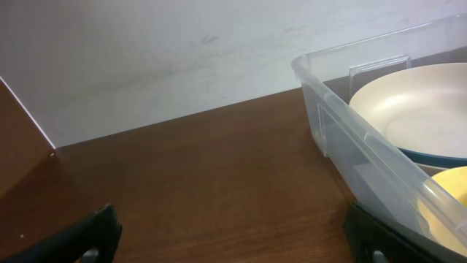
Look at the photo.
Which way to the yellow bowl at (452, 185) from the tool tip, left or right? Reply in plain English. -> The yellow bowl at (452, 185) lies to the gripper's right.
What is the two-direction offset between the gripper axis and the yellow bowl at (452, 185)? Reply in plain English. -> Aligning the claw with the yellow bowl at (452, 185) in the gripper's own frame takes 7.6 inches to the right and 2.4 inches down.
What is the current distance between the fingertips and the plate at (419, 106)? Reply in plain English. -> Right now, the plate at (419, 106) is 15.0 inches from the gripper tips.
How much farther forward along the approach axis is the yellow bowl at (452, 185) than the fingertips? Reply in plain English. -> The forward distance from the fingertips along the tool axis to the yellow bowl at (452, 185) is 3.7 inches.
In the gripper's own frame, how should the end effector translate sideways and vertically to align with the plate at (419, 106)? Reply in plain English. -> The sideways and vertical offset from the gripper's axis to the plate at (419, 106) is 10.8 inches to the right and 1.8 inches down.
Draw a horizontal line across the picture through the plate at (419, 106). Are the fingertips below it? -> Yes.
